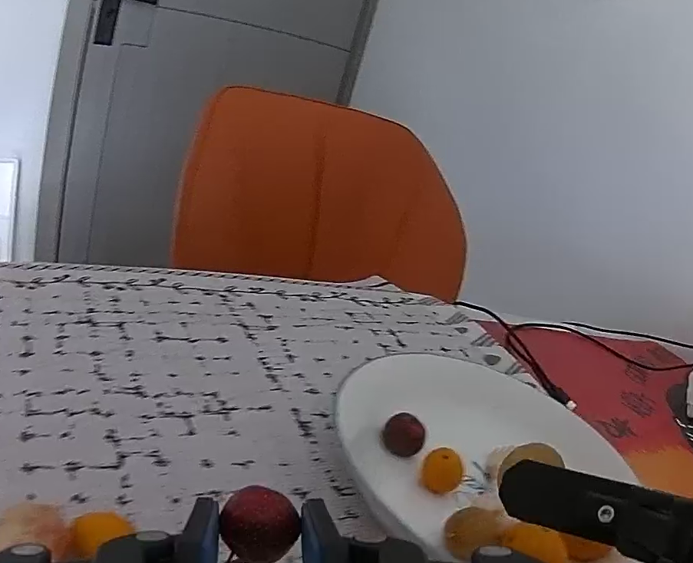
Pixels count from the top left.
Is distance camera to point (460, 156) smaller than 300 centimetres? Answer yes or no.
Yes.
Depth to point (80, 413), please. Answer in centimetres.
26.4 centimetres.
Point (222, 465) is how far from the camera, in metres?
0.266 metres.
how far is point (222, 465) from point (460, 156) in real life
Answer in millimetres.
1191 millimetres.
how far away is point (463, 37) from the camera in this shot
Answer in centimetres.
133.3 centimetres.
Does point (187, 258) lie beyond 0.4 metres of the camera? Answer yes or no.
Yes.
